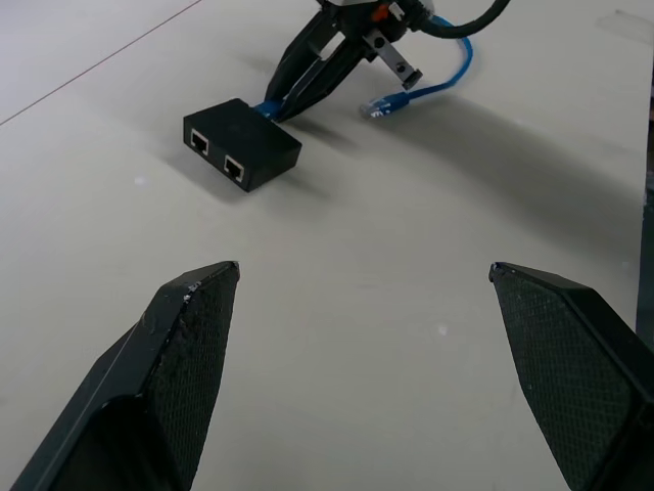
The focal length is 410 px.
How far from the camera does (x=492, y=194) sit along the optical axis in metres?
0.252

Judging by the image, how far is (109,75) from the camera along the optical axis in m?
0.266

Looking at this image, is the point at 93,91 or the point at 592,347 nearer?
the point at 592,347

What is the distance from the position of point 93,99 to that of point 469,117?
0.831 ft

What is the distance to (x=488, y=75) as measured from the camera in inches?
12.58

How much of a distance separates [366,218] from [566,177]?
0.151 meters

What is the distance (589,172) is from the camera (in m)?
0.277

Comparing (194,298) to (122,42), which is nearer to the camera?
(194,298)

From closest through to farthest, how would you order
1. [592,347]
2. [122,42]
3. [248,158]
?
[592,347]
[248,158]
[122,42]

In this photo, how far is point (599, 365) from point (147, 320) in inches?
2.89

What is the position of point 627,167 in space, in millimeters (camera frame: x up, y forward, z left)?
(60, 286, -219)

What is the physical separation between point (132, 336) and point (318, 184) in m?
0.182

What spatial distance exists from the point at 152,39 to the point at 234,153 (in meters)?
0.147

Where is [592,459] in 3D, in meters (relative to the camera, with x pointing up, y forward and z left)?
(-0.034, 0.063, -0.043)

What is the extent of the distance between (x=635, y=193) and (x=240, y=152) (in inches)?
10.44

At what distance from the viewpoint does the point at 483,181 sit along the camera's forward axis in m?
0.257

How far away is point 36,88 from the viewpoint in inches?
9.89

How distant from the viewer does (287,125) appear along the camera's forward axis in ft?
0.855

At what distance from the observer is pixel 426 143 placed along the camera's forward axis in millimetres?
268

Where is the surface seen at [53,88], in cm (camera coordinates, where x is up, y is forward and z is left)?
(10.3, 25.3, 17.3)

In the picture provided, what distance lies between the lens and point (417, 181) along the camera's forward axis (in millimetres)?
249

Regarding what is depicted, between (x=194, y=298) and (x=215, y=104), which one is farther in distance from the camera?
(x=215, y=104)

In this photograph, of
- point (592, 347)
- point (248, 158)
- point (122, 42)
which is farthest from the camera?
point (122, 42)
